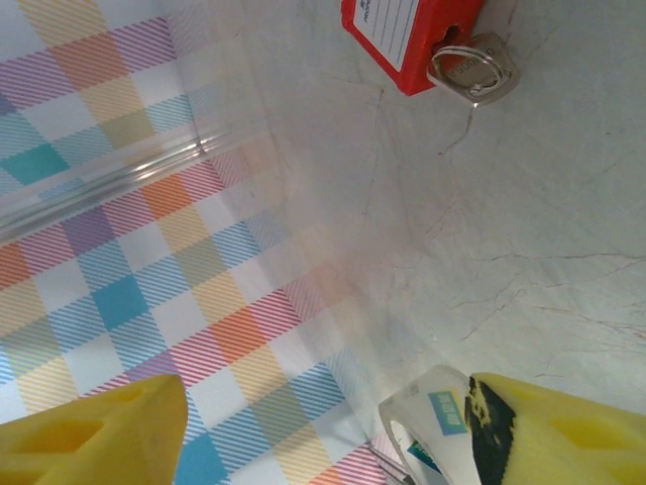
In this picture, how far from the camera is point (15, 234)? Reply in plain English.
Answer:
The estimated depth of point (15, 234) from the camera is 81.3 centimeters.
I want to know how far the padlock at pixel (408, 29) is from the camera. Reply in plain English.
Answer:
In this image, the depth of the padlock at pixel (408, 29) is roughly 12.2 centimeters.
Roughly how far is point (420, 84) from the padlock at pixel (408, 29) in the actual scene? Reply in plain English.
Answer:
Point (420, 84) and the padlock at pixel (408, 29) are 1.9 centimeters apart.
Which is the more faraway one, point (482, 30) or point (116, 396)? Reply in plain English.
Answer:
Comparing point (116, 396) and point (482, 30), the more distant object is point (482, 30).
